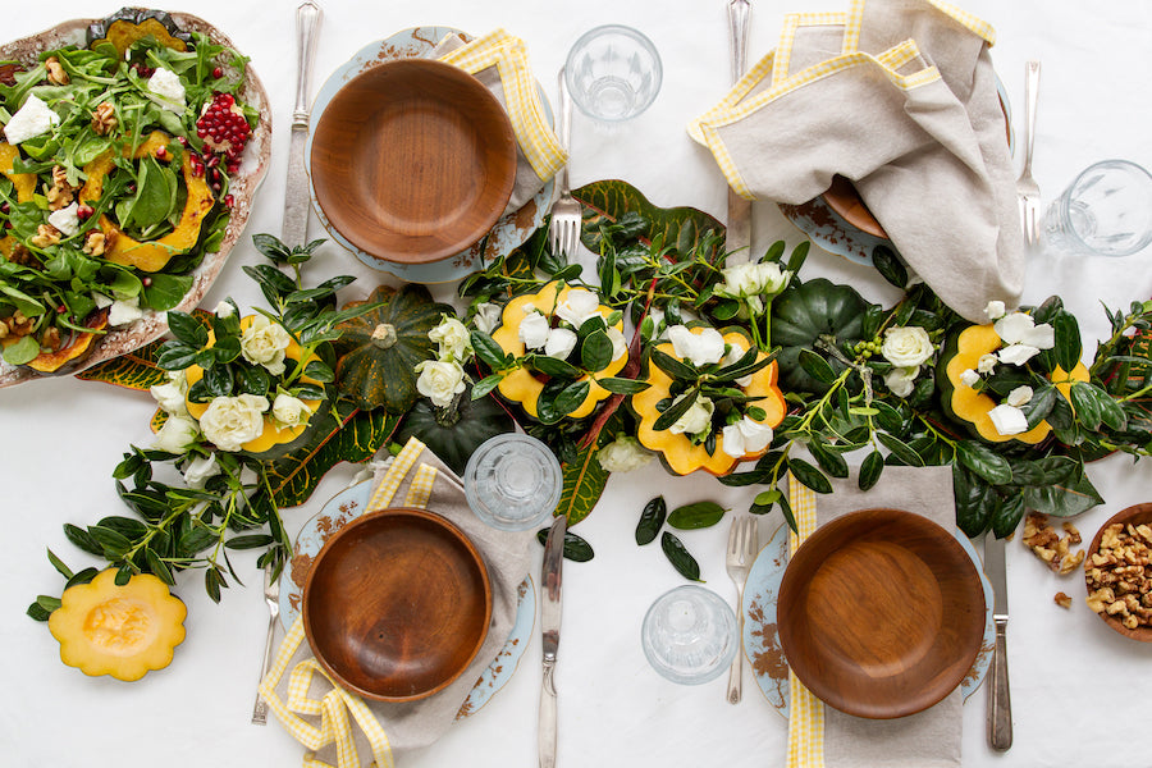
In real life, the silver knife at (1000, 653) is about 21.8 centimeters long.
The span of the dark wood bowl at (880, 612) from edge to edge is 19.4 centimeters.
The width of the blue ceramic plate at (497, 234) is 24.6 centimeters.
The actual length of the silver fork at (566, 201) is close to 18.5 centimeters.
The distance from the camera to the silver knife at (1000, 653) comes out to 87.7 centimeters.
